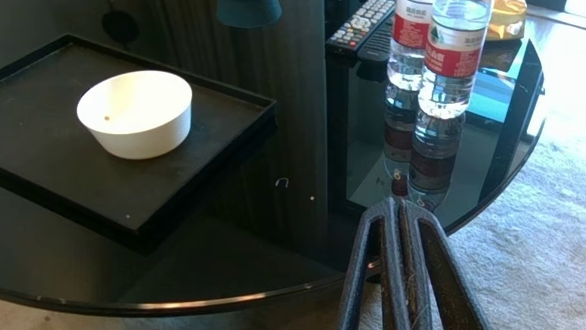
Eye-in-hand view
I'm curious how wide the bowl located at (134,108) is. Roughly 116 millimetres.
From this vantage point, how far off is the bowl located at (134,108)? Around 564 millimetres.
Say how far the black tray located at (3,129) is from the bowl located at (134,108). About 157 millimetres apart.
